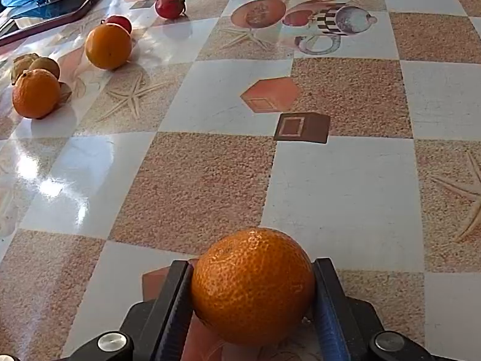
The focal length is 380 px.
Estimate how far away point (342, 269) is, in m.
0.128
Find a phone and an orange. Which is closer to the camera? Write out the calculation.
Phone: at (27, 20), depth: about 38.8 cm
Orange: at (252, 289), depth: about 9.7 cm
Comparison: 9.7 < 38.8
Closer to the camera: orange
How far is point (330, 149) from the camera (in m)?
0.165
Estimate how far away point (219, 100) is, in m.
0.202
